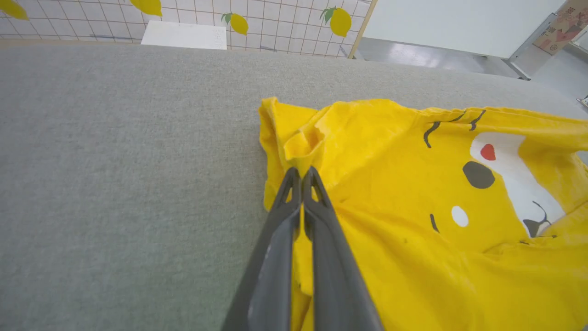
What distance separates pixel (382, 163) from the camera? (Unit: inches) A rough figure will do. Number only. Answer: 8
Give an estimate of the distance between pixel (382, 163) and pixel (330, 184). (Unit: inches) A rough figure will do. Number only. Answer: 3
Tell me how much more distant pixel (322, 13) is than pixel (183, 143). (Unit: inches) A rough figure will do. Number only. Answer: 21
Which of these two is further from the camera: pixel (415, 136), pixel (496, 274)? Answer: pixel (415, 136)
What's the depth of pixel (183, 272) in this frame? (Unit: inches) A rough figure will do. Number only. Answer: 5
How far is pixel (330, 184) from where the picture was taken? (Unit: inches) A rough figure will do. Number only. Answer: 6
